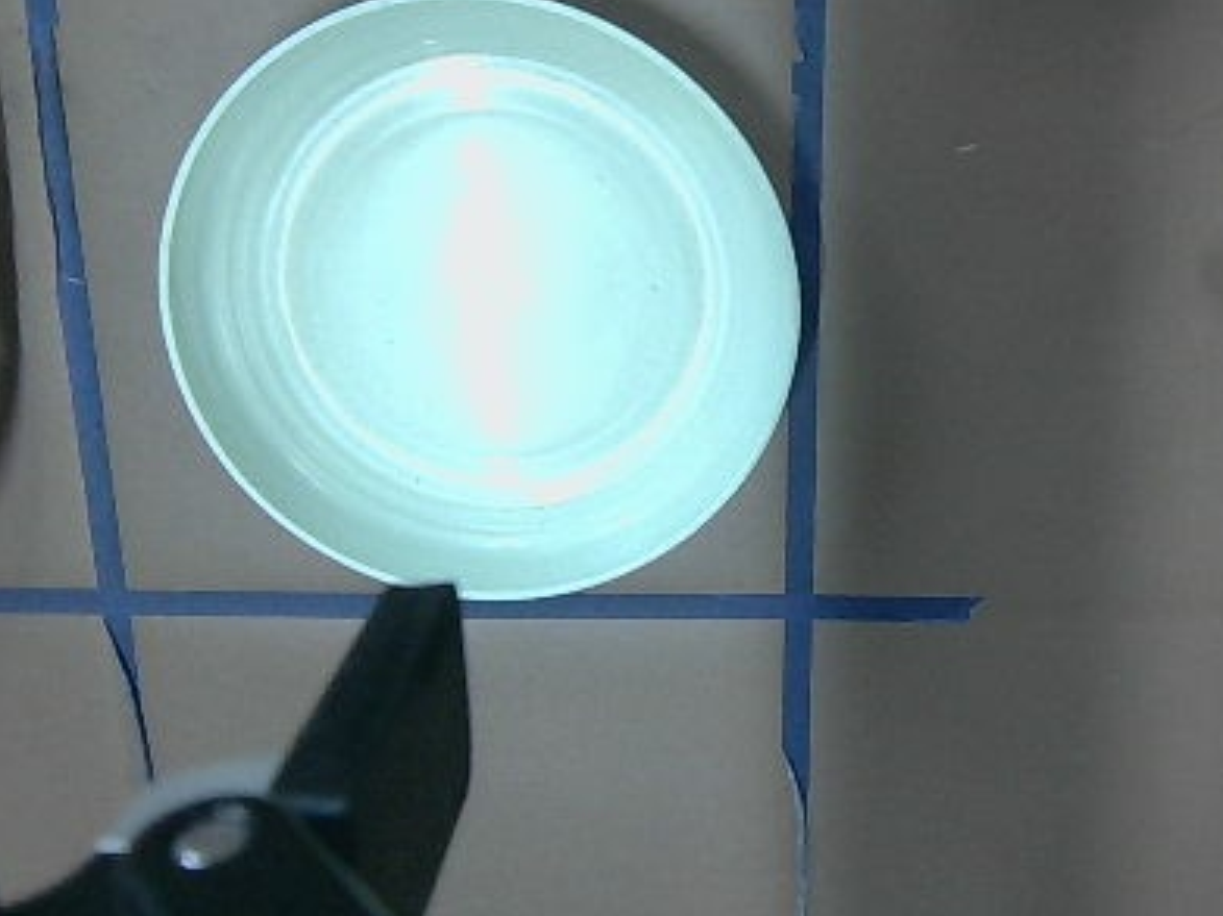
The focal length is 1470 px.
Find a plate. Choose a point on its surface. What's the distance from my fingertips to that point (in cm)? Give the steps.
Where the fingertips would meet: pixel (899, 618), depth ~ 15.9 cm
Plate: pixel (480, 267), depth ~ 46.7 cm
Forward = object depth - fingertip depth = 46.7 - 15.9 = 30.8 cm
Right of the fingertips ~ -11.2 cm
Down from the fingertips ~ -3.7 cm
Distance = sqrt(forward**2 + right**2 + down**2) = sqrt(30.8**2 + (-11.2)**2 + (-3.7)**2) = 33.0 cm
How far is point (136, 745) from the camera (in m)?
0.524
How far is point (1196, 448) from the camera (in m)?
0.492
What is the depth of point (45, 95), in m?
0.457
